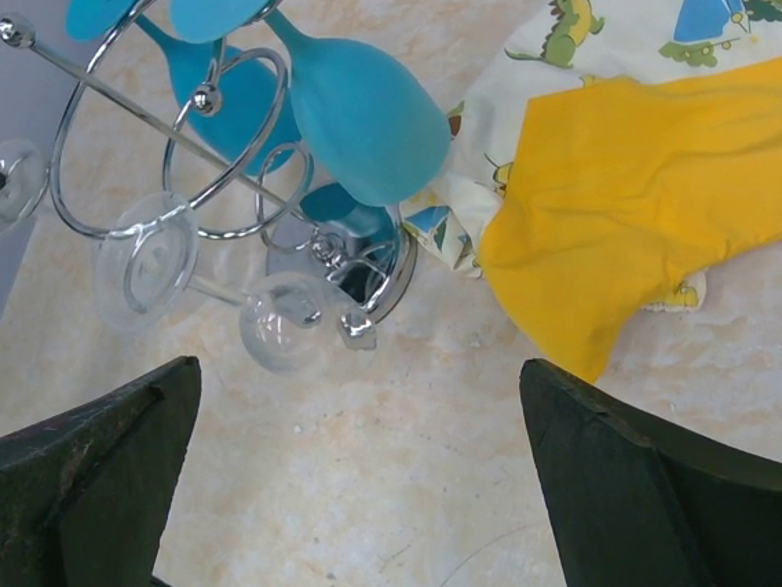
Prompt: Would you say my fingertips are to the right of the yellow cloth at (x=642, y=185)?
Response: No.

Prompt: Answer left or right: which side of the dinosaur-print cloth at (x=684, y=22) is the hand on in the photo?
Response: Left.

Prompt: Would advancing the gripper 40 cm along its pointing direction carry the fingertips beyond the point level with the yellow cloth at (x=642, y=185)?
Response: Yes.

